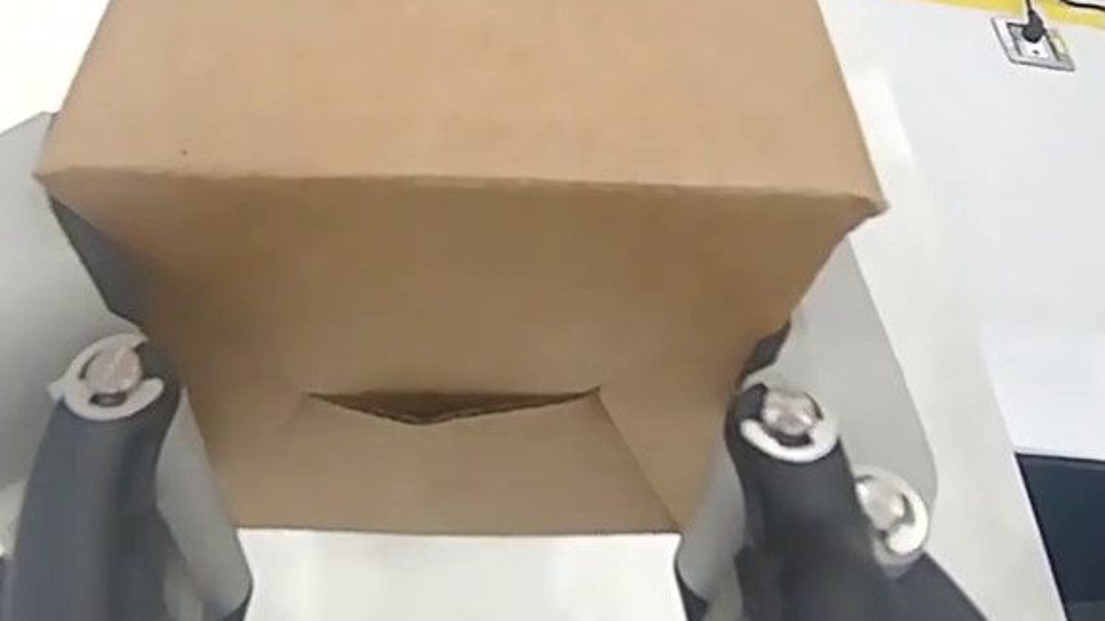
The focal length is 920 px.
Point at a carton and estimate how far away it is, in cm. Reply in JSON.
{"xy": [454, 2], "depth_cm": 9.7}
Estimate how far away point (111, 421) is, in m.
0.08
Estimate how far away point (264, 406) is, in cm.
11.2
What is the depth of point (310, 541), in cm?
32.1
